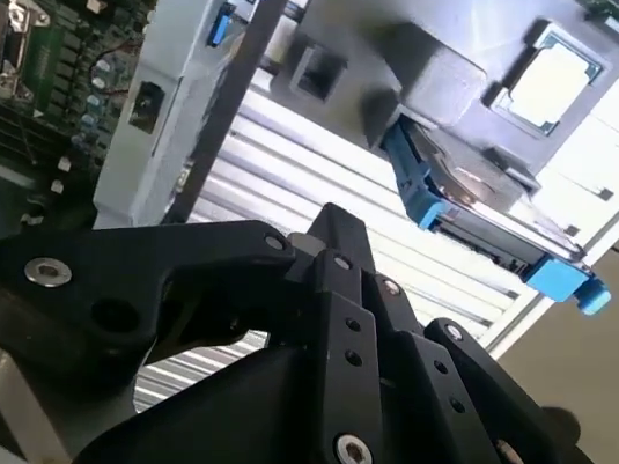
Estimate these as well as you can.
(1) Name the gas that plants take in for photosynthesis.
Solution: Carbon dioxide
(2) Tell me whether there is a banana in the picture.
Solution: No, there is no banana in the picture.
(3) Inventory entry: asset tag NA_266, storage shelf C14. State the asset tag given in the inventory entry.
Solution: The asset tag is NA_266.
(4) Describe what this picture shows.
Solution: A black robotic gripper is in front of an open metal computer chassis that holds a drive in a blue carrier, with a green circuit board at the upper left.
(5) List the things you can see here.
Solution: I can see a black gripper with metal screws, a grey metal chassis, a drive in a blue carrier, a green circuit board and a ridged light-coloured surface.
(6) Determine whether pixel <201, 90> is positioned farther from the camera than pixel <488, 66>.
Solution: nope
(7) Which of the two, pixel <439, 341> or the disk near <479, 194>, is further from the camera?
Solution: disk near <479, 194>
